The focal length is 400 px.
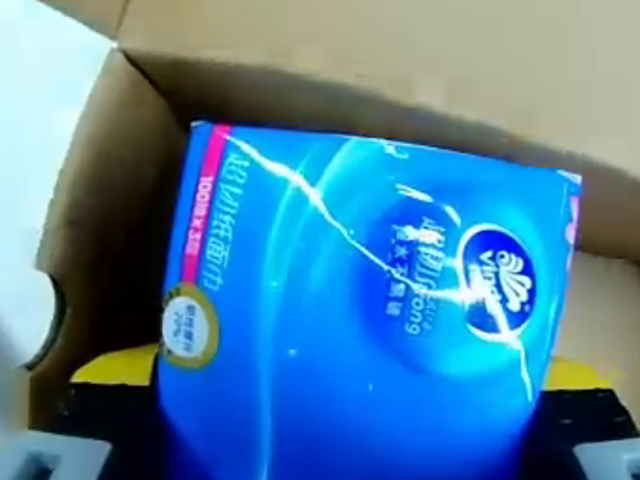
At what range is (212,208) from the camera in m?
0.076

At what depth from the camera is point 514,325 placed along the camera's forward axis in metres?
0.070

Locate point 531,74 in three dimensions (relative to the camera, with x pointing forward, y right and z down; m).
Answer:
(0.073, 0.047, -0.035)

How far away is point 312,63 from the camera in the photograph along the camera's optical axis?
0.251 feet

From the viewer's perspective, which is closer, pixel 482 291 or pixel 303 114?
pixel 482 291

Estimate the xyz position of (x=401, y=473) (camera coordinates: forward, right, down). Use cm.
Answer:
(7.1, 1.6, 4.9)

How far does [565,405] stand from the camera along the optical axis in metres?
0.076

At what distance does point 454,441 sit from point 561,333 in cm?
12.1

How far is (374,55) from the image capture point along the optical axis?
75 millimetres

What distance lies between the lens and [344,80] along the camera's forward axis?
0.251ft

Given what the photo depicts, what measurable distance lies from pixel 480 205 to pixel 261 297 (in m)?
0.045

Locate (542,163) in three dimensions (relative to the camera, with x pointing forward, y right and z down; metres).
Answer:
(0.081, 0.052, -0.016)

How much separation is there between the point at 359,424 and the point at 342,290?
28 millimetres

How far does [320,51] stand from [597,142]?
0.223 feet

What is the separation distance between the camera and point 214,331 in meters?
0.076

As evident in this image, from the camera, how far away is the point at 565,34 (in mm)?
72

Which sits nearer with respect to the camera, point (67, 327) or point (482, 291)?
point (482, 291)

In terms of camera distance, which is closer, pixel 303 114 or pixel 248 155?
pixel 248 155

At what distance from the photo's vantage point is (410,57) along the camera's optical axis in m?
0.075

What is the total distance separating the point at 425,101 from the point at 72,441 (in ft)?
0.334

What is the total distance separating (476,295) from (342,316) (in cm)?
2.5
